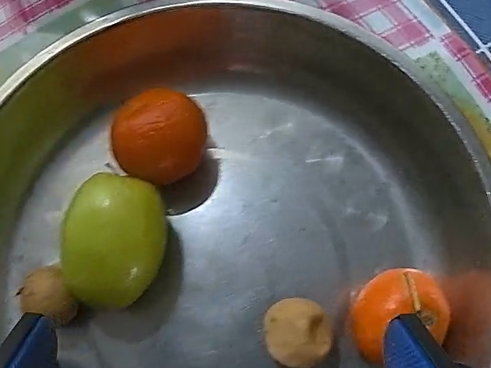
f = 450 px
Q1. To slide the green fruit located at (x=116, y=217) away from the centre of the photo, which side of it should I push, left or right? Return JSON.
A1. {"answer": "right"}

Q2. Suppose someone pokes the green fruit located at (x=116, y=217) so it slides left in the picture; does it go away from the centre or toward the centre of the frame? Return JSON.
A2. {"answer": "away from the centre"}

